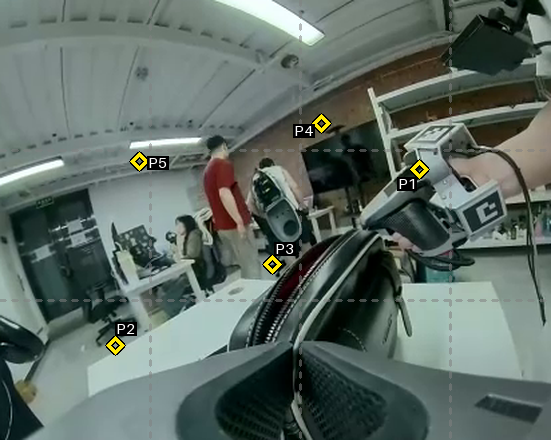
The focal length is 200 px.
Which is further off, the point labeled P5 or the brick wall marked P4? point labeled P5
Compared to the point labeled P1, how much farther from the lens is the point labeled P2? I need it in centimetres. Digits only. 160
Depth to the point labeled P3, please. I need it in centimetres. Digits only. 342
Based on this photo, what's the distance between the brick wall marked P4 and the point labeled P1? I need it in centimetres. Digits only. 322
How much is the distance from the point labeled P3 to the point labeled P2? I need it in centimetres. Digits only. 257
